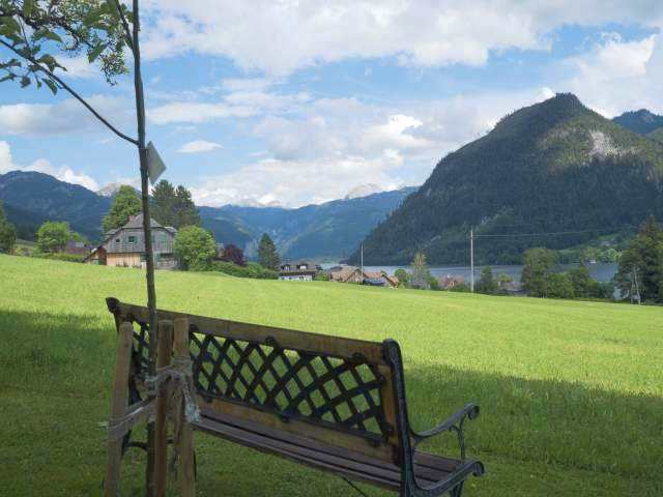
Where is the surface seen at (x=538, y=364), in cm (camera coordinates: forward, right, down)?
(1602, 524, 295)

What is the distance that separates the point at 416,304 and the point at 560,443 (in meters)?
32.0

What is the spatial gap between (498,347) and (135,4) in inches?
723

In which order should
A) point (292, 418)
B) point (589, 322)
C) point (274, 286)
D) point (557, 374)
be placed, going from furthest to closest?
1. point (274, 286)
2. point (589, 322)
3. point (557, 374)
4. point (292, 418)

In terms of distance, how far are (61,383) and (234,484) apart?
4.68 metres

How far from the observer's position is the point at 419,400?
895cm

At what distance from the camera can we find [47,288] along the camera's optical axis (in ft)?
89.1

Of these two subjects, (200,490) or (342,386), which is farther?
(200,490)

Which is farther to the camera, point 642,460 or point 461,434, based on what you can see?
point 642,460

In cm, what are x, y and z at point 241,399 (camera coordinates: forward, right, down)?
(479, -68, 114)

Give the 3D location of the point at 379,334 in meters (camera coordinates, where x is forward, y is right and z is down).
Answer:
(21.39, 1.63, 2.93)

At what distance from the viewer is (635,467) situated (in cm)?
639

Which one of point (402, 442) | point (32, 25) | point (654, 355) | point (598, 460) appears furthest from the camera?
point (654, 355)

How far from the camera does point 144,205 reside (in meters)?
3.40

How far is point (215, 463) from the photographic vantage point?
19.6 ft

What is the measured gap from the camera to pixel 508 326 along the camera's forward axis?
2817 cm

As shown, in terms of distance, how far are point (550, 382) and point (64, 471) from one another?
9067 mm

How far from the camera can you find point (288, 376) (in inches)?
163

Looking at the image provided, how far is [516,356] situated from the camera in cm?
1750

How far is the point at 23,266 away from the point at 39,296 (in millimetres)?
15744

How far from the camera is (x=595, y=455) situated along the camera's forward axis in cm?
677

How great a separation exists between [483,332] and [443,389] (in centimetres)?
1567
